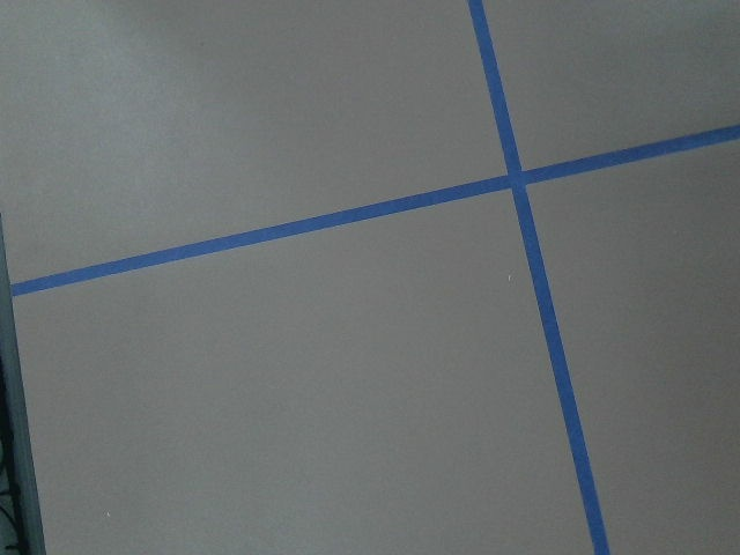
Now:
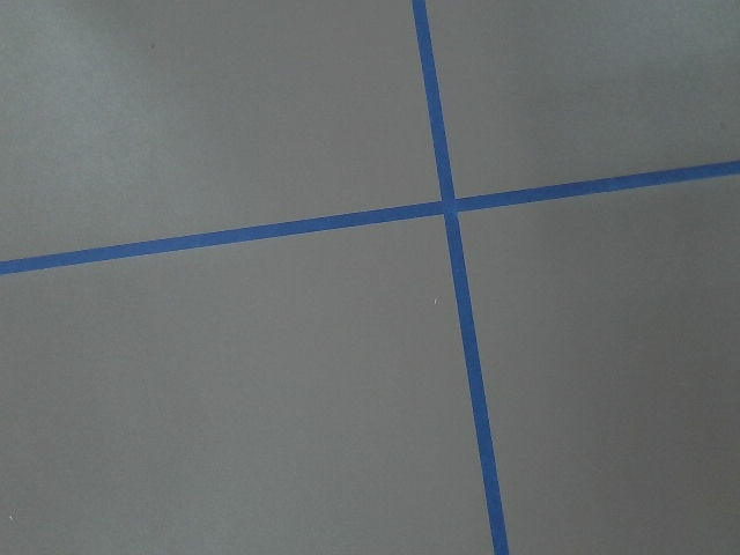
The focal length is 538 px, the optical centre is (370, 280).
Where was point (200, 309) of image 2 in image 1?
[272, 302]
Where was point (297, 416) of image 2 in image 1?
[377, 402]
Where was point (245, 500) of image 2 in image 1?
[332, 487]
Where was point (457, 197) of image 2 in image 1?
[524, 169]
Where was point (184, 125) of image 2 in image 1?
[240, 120]
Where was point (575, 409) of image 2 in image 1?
[663, 379]
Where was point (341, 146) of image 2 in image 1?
[400, 127]
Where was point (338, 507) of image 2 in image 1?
[425, 489]
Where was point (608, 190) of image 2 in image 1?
[684, 148]
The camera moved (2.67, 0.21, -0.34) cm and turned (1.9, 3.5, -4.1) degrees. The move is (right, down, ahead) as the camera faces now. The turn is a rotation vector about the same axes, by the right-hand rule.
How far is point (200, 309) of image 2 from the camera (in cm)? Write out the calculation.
Same point in image 1: (272, 302)
Lens distortion: small
With the camera's turn undone = (272, 302) rotated by (-1.9, -3.5, 4.1) degrees = (235, 312)
Disparity in x = 235 - 200 = 35 px
Pixels from centre = 235 - 370 = -135 px
Depth = (focal length * move right - pixels from centre * move ahead) / disparity = (538 * 2.67 - (-135) * (-0.34)) / 35 = (1436.46 - 45.9) / 35 = 1390.56 / 35 = 39.7 cm
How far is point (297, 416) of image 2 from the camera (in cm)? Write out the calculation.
Same point in image 1: (377, 402)
Lens distortion: small
With the camera's turn undone = (377, 402) rotated by (-1.9, -3.5, 4.1) degrees = (335, 420)
Disparity in x = 335 - 297 = 38 px
Pixels from centre = 335 - 370 = -35 px
Depth = (focal length * move right - pixels from centre * move ahead) / disparity = (538 * 2.67 - (-35) * (-0.34)) / 38 = (1436.46 - 11.9) / 38 = 1424.56 / 38 = 37.5 cm
